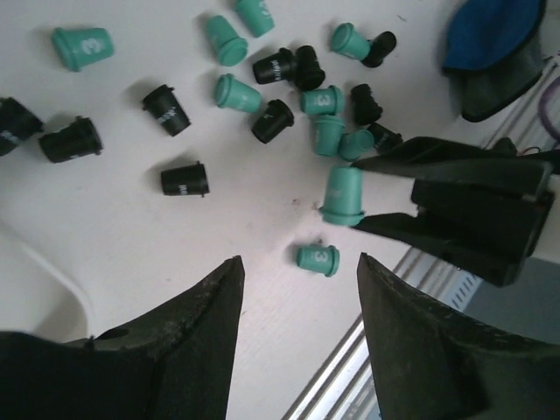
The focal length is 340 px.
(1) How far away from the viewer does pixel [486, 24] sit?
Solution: Looks like 489 mm.
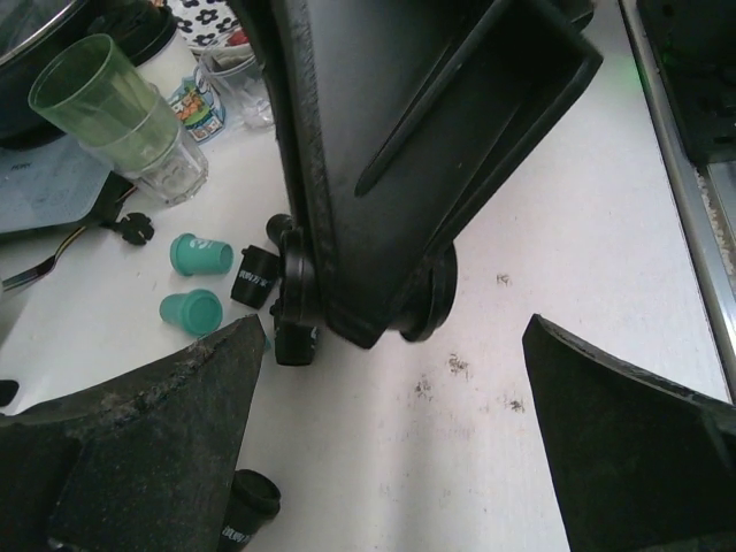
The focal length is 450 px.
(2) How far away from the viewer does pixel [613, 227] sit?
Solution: Looks like 294 mm.
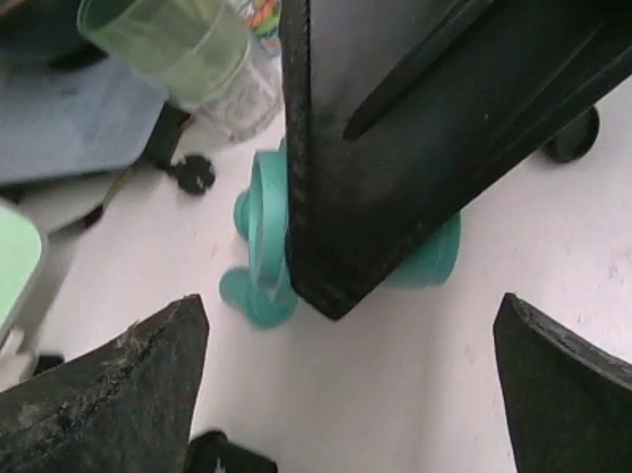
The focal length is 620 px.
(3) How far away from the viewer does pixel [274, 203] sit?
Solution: Looks like 128 mm.
